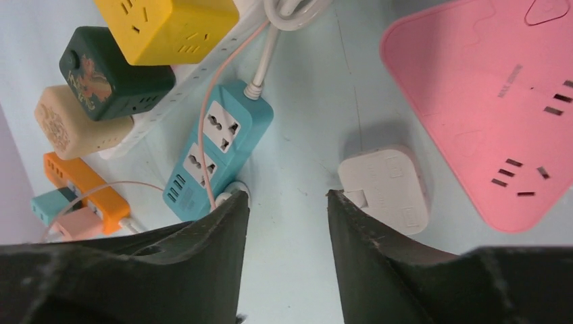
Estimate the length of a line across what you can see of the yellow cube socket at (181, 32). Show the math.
True size ~ 7.5 cm
Endpoints: (111, 32), (227, 32)
Size in pixels = 227 - 111 = 116 px
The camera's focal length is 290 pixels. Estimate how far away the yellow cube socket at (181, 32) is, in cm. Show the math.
Depth = focal length * true size / size in pixels = 290 * 7.5 / 116 = 18.8 cm
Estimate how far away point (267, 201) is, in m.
0.28
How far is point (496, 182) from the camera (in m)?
0.15
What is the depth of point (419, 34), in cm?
14.1
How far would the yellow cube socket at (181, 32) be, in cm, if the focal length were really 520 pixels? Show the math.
Depth = focal length * true size / size in pixels = 520 * 7.5 / 116 = 33.6 cm
